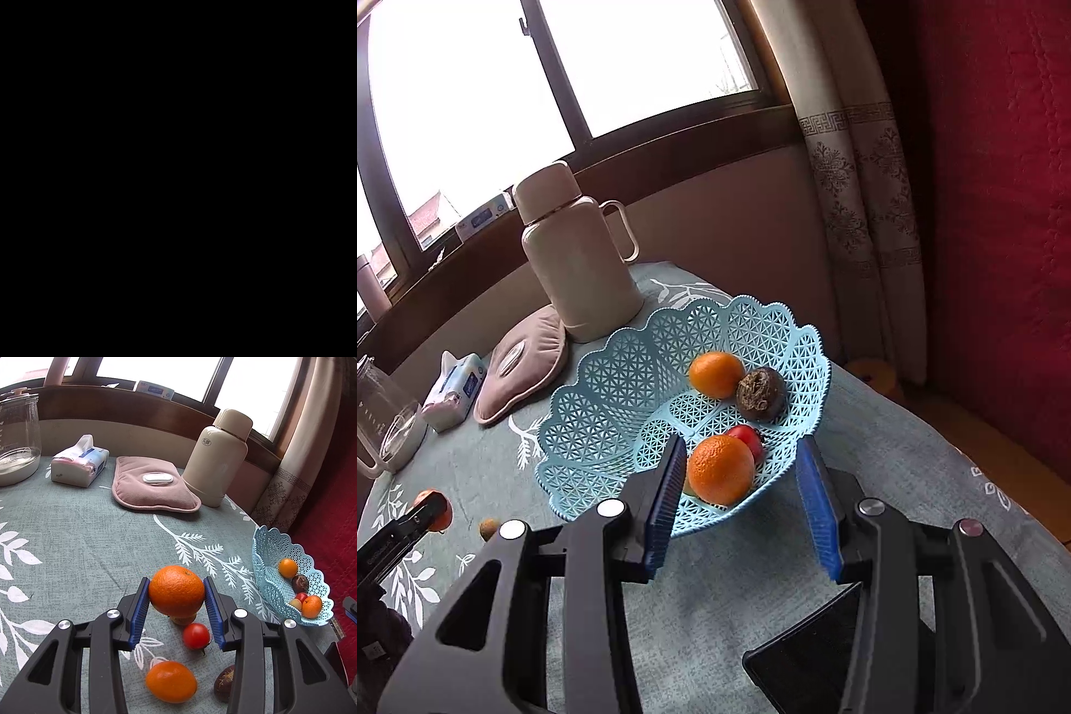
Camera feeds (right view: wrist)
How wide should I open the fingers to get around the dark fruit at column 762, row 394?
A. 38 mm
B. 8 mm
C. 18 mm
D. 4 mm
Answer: A
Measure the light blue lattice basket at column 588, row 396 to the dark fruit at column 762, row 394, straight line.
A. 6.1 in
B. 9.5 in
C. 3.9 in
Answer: A
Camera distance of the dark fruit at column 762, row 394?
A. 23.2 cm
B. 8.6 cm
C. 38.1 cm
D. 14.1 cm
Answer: A
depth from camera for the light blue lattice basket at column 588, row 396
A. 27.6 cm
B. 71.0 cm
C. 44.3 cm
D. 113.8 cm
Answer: A
